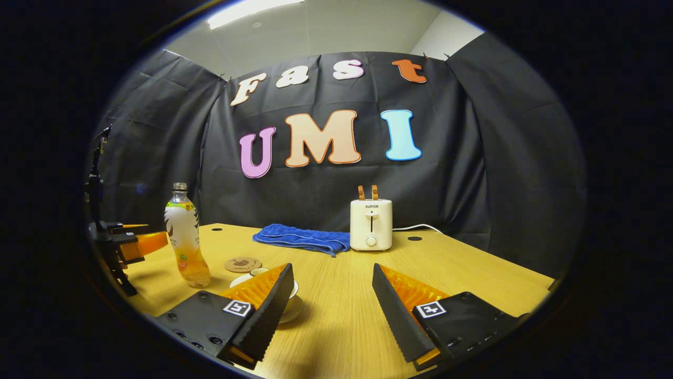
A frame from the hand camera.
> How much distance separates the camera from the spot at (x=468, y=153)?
Around 0.590 meters.
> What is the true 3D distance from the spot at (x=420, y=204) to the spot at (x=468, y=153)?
Around 0.377 meters.
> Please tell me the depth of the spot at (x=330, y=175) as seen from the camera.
Around 0.816 meters.
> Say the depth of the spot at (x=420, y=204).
Around 0.689 meters.
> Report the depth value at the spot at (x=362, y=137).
Around 0.792 meters.
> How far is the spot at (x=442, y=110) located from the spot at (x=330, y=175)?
Around 0.720 meters.
